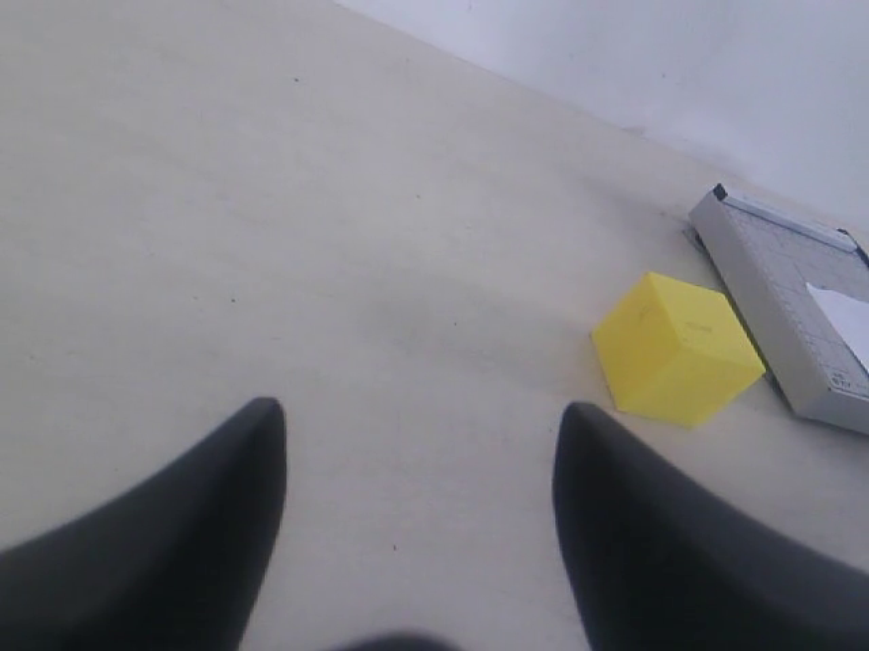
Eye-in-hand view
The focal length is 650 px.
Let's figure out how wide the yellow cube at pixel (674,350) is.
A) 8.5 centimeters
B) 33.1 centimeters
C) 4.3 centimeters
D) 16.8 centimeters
A) 8.5 centimeters
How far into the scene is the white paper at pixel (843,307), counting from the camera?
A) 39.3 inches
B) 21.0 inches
B) 21.0 inches
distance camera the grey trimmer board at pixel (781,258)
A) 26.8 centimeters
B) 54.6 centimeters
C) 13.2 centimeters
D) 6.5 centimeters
B) 54.6 centimeters
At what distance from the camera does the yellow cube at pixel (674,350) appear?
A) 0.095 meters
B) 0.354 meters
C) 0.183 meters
B) 0.354 meters
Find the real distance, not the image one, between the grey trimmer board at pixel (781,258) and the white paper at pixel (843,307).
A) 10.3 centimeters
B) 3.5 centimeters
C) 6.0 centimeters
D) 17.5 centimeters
C) 6.0 centimeters
